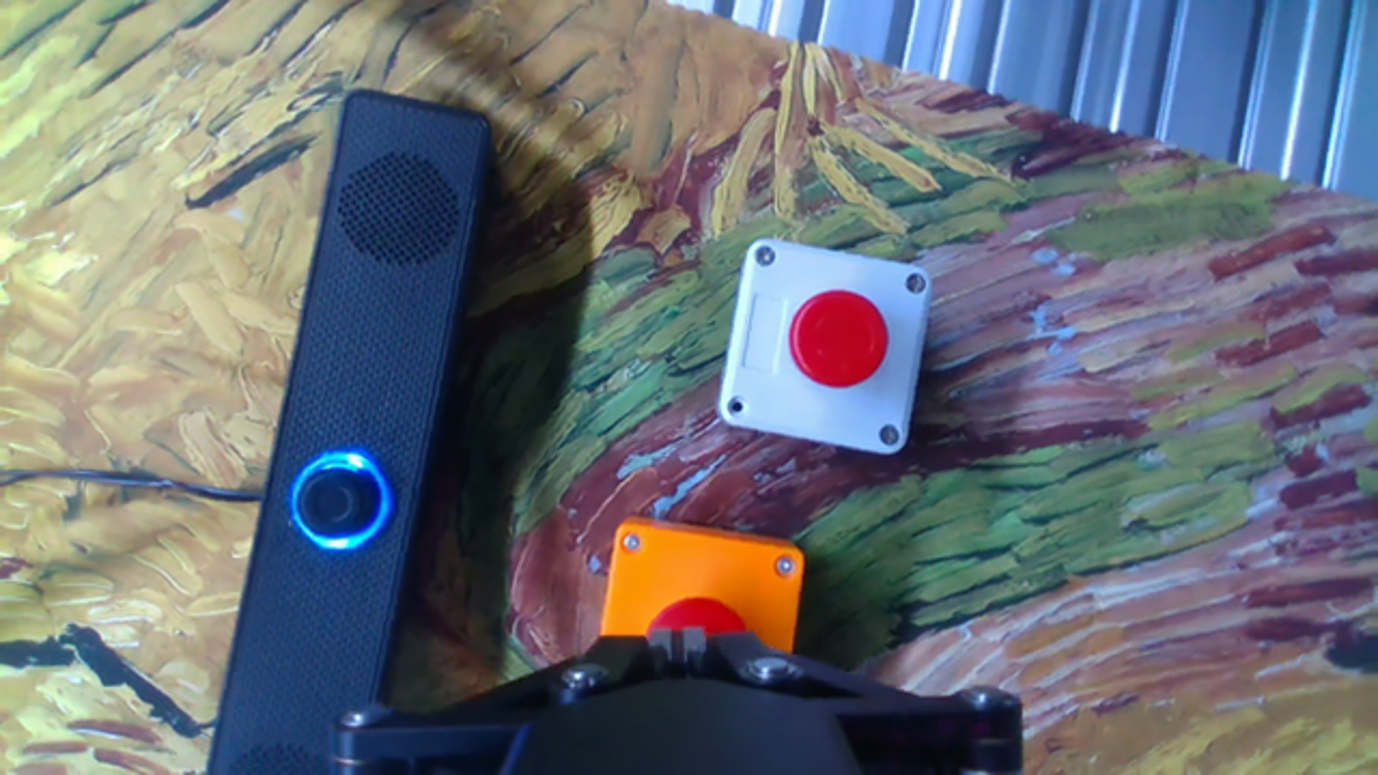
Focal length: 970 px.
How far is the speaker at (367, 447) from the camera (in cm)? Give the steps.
Physical size ≈ 5.7 cm
Opposite edges: (279, 429), (428, 460)
Size in the image = √((428 − 279)² + (460 − 429)²) = 152 px
Depth = focal length × physical size ÷ size in the image = 970 × 5.7 ÷ 152 = 36.4 cm
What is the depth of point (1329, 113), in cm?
43.1
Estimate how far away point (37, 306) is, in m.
0.42
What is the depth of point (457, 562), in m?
0.42
